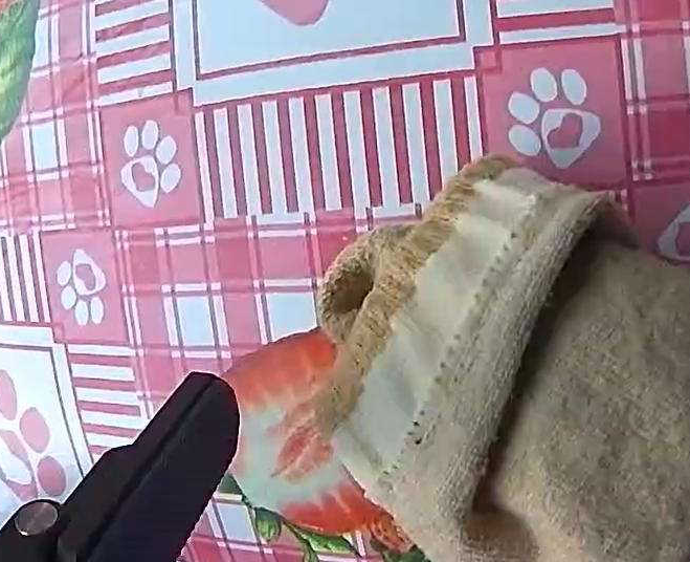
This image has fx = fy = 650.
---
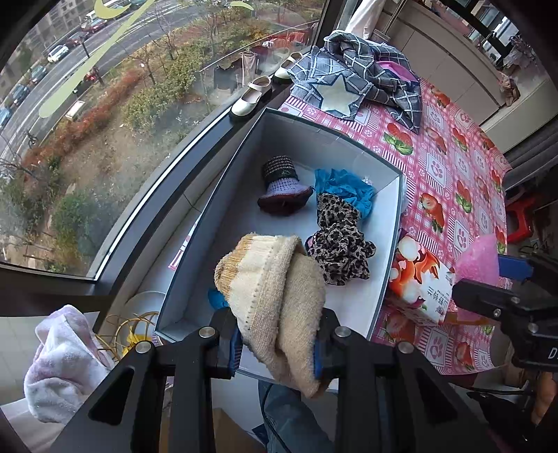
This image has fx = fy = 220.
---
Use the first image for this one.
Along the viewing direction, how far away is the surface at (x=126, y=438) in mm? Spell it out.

one hundred sixty-seven millimetres

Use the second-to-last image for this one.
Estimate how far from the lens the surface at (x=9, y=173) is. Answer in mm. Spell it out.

one hundred sixty-five millimetres

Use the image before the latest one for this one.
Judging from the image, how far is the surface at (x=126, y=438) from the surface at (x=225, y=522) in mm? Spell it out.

thirty-four millimetres

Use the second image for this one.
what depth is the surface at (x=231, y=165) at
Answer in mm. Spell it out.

two hundred fourteen millimetres

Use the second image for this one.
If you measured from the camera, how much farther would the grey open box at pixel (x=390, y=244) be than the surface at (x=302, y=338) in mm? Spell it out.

one hundred fifty millimetres

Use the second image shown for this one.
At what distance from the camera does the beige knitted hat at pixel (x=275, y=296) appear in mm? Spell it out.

seventy-eight millimetres

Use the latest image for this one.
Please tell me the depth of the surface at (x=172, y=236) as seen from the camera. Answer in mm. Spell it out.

seven hundred eighty-eight millimetres

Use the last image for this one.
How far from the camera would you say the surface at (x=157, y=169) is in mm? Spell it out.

six hundred eighty-five millimetres

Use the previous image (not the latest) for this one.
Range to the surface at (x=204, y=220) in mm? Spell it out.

one hundred forty-six millimetres

